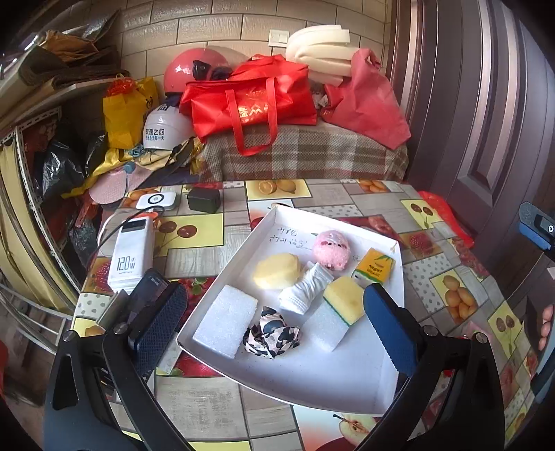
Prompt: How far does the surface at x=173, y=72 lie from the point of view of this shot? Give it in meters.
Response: Depth: 0.519 m.

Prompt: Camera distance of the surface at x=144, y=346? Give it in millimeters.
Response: Maybe 62 mm.

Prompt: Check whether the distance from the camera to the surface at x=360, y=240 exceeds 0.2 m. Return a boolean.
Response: true

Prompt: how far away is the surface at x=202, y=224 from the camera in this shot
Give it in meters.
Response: Approximately 0.416 m.

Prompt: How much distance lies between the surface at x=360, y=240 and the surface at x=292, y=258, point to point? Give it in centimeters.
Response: ~16.4 cm

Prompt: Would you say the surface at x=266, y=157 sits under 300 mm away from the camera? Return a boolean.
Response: false

